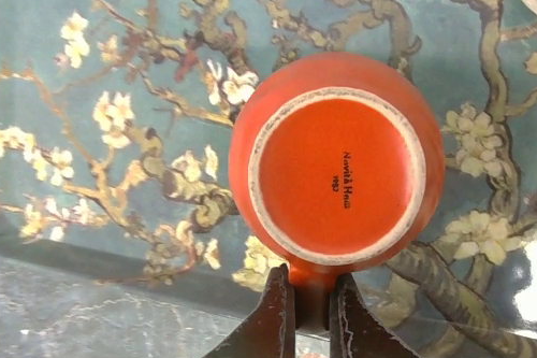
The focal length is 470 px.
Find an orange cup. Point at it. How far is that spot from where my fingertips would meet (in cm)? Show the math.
Where the fingertips would meet: at (316, 277), depth ≈ 15.0 cm
Orange cup: at (337, 142), depth ≈ 9.9 cm
Forward = object depth − fingertip depth = 9.9 − 15.0 = -5.1 cm
Right of the fingertips ≈ 0.5 cm
Down from the fingertips ≈ -3.4 cm
Straight-line distance = √(forward² + right² + down²) = √((-5.1)² + 0.5² + (-3.4)²) = 6.1 cm
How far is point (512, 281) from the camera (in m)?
0.163
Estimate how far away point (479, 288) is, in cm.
16.7
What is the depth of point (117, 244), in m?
0.221
